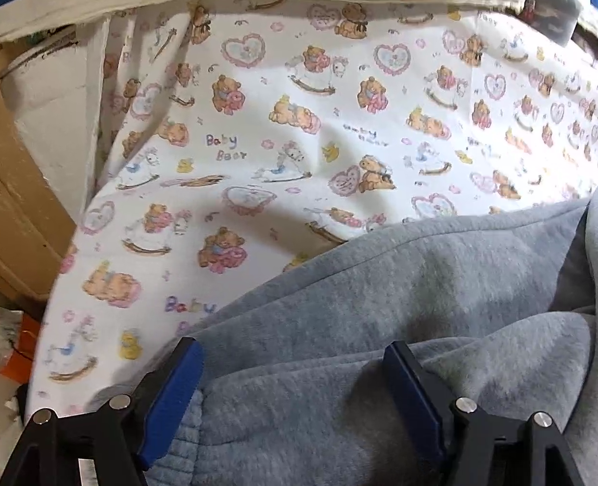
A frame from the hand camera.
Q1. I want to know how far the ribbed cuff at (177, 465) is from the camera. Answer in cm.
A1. 8.6

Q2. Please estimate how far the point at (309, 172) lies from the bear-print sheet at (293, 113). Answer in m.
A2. 0.053

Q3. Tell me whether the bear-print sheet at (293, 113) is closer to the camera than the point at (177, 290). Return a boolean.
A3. False

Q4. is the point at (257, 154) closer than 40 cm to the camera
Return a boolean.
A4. True

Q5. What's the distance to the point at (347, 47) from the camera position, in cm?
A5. 21.7

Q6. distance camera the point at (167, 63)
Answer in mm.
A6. 199

